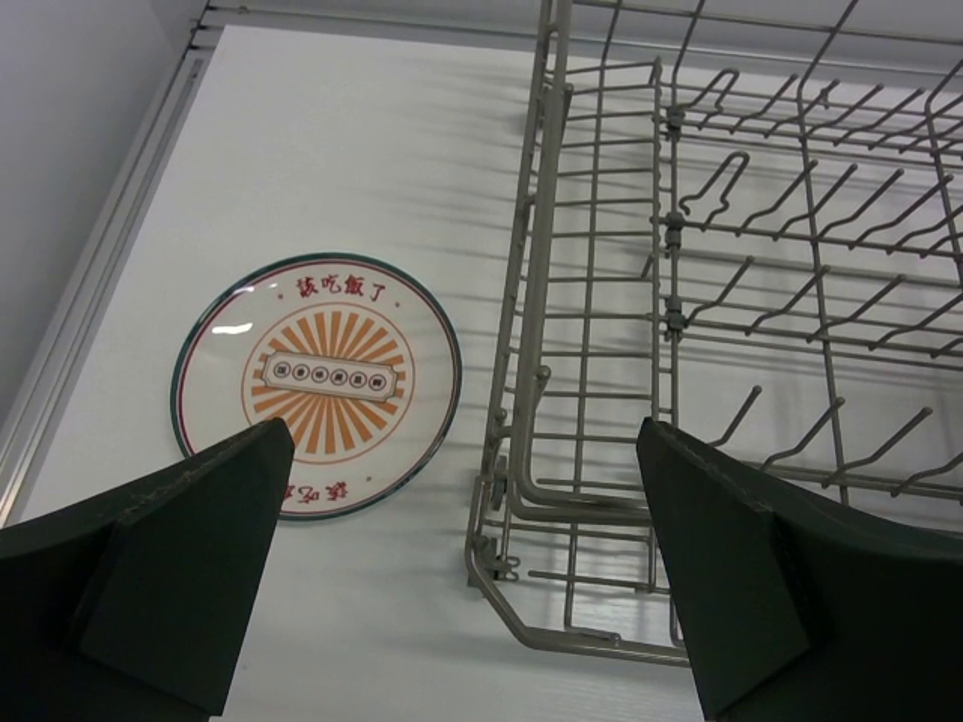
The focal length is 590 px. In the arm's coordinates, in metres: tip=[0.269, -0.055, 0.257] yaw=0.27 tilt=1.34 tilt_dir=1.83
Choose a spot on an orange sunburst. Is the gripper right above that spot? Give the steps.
Orange sunburst: at (315, 384)
Going straight down, the gripper lands at: (456, 568)
Offset right in the picture ≈ -0.102 m
Offset up in the picture ≈ 0.126 m
Picture right, in the arm's axes = (cos(yaw), sin(yaw)) = (cos(0.27), sin(0.27)) = (0.964, 0.267)
Picture up, in the arm's axes = (-sin(yaw), cos(yaw)) = (-0.267, 0.964)
Move = offset right × picture right + offset up × picture up = -0.102 × (0.964, 0.267) + 0.126 × (-0.267, 0.964) = (-0.132, 0.094) m
Goal = tip + move = (0.269, -0.055) + (-0.132, 0.094) = (0.137, 0.039) m
Length of the move = √((-0.132)² + 0.094²) = 0.162 m
Lined up (within 0.02 m)? 0.162 ≥ 0.02, so no
